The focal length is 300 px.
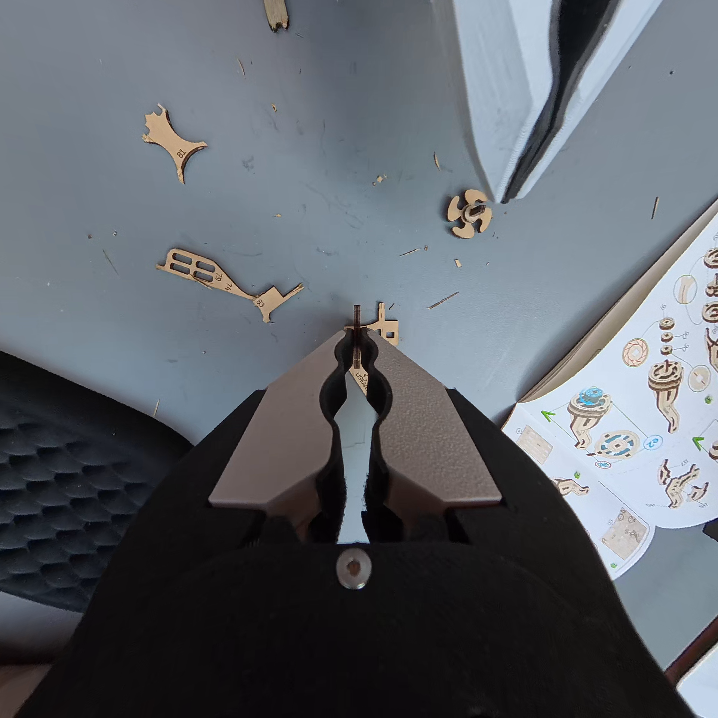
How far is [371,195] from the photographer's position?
14.6cm

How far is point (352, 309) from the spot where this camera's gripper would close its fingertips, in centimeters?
1.5

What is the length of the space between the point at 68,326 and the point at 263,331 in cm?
9.6

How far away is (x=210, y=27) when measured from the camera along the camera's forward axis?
0.126 metres

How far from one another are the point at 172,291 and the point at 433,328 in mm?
136

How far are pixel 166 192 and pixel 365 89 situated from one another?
4.02 inches

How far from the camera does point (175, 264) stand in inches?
5.85

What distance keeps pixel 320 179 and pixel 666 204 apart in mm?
177

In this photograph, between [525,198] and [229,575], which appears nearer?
[229,575]

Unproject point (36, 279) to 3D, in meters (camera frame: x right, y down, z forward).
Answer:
(-0.156, -0.038, 0.146)

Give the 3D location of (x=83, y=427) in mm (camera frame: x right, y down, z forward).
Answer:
(-135, 34, 147)

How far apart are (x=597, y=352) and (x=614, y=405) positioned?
32 millimetres

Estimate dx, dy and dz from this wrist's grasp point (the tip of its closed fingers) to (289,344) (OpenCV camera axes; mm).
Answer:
(-36, 5, 9)

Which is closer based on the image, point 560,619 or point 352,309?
point 560,619

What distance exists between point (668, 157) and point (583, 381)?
0.118m

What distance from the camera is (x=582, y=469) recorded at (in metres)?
0.187

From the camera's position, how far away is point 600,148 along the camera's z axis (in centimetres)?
14.7

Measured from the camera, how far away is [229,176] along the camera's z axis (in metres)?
0.140

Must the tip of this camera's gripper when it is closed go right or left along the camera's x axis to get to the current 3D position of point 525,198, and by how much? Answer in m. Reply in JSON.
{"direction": "right", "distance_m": 0.085}

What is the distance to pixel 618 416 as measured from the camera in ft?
0.541

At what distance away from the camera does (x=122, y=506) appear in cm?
16.0

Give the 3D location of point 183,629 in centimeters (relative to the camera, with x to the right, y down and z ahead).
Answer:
(-2.5, 3.9, 4.4)

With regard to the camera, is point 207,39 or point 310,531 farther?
point 310,531

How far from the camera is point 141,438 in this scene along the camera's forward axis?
6.14 inches

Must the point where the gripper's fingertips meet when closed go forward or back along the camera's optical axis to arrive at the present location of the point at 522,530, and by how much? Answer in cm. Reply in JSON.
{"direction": "back", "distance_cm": 9.4}
